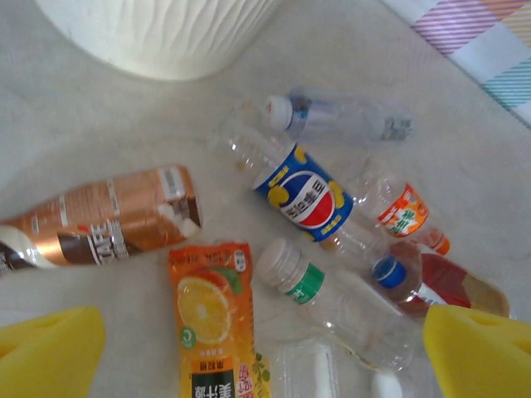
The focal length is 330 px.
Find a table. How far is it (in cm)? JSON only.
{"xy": [84, 124], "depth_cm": 26.7}
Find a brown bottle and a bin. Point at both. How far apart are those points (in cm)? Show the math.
Brown bottle: at (109, 219), depth ≈ 20.8 cm
Bin: at (158, 34), depth ≈ 23.8 cm
Offset across the image ≈ 13.6 cm
Depth offset = 23.8 − 20.8 = 3.0 cm
Straight-line distance = √(offset across the image² + depth offset²) = √(13.6² + 3.0²) = 13.9 cm
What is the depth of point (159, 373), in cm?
25.0
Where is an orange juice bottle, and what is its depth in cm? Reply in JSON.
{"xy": [211, 324], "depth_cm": 22.0}
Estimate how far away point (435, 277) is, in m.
0.311
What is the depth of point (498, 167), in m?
0.523
